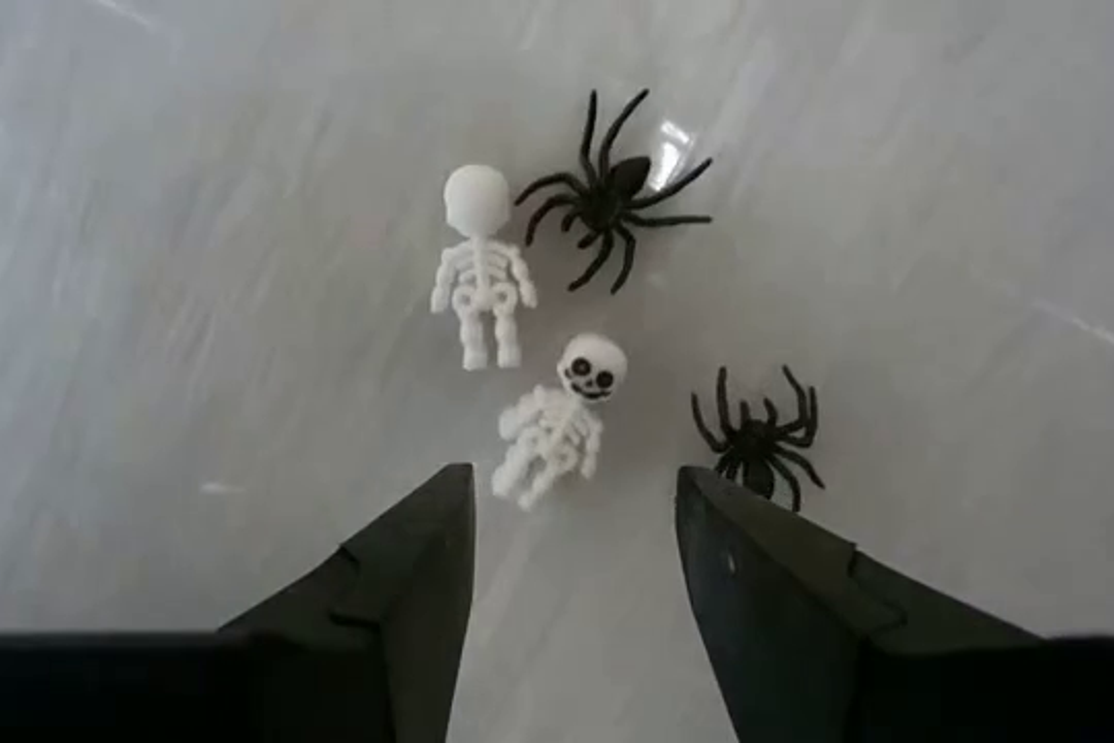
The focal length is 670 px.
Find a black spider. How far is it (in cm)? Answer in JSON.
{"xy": [601, 203], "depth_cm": 11.9}
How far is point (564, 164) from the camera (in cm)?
11.9
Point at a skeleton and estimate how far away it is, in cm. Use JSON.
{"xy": [481, 281], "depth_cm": 11.5}
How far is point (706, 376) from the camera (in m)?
0.13
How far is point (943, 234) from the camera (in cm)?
12.4
